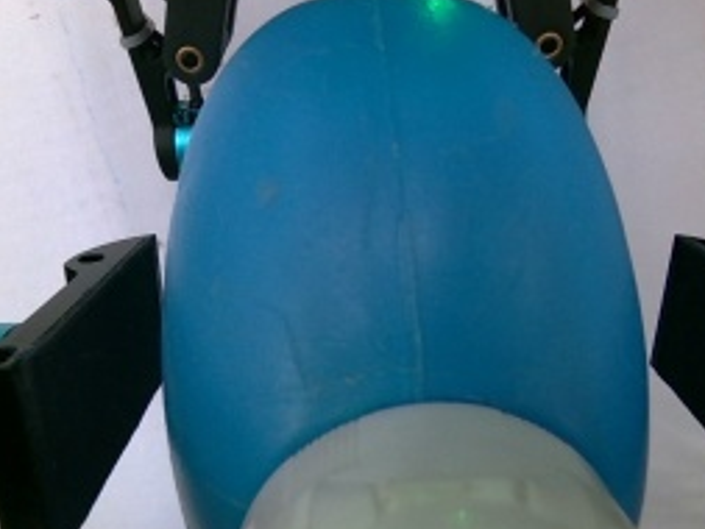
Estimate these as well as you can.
- Depth reading at the bottle at (x=394, y=268)?
[a] 1.7 inches [b] 3.9 inches [c] 2.6 inches
- c
- Depth comparison between the point at (x=179, y=40) and the point at (x=12, y=40): which is farther?
[a] the point at (x=179, y=40) [b] the point at (x=12, y=40)
- b
- camera to the point at (x=558, y=310) distance pls
[a] 2.7 inches [b] 1.6 inches [c] 0.9 inches
- a
- Where along the depth axis is the point at (x=249, y=377), counting from the camera?
[a] 2.6 inches [b] 11.2 inches [c] 4.2 inches [d] 6.9 inches
- a
- Could you estimate how far the point at (x=642, y=140) is from the camera?
[a] 17.1 inches [b] 11.7 inches
- b
- If I'm looking through this camera, how far away is the point at (x=692, y=62)?
[a] 11.2 inches [b] 7.3 inches [c] 4.8 inches
- a
- Could you estimate how far the point at (x=65, y=4) is from the camera?
[a] 7.3 inches [b] 11.4 inches [c] 27.4 inches [d] 17.7 inches
- b
